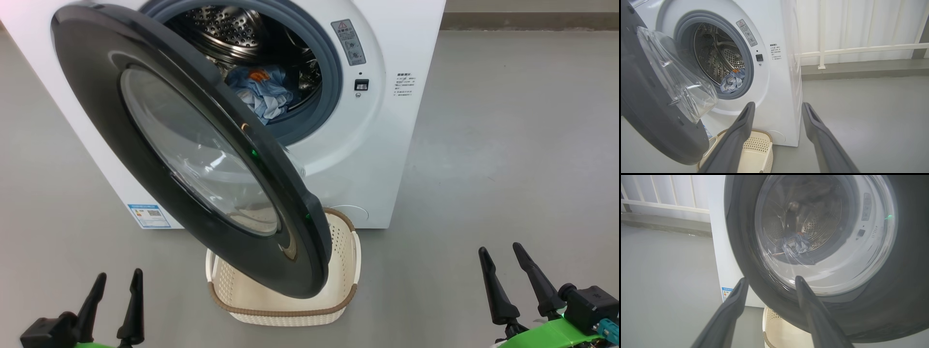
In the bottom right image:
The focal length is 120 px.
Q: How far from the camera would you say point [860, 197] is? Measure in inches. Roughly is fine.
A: 13
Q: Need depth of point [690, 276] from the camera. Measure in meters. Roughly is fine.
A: 0.74
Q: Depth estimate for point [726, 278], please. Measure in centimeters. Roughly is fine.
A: 50
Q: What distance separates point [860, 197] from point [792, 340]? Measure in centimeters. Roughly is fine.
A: 60
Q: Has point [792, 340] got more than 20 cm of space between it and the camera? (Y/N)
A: Y
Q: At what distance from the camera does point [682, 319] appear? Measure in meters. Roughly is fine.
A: 0.51
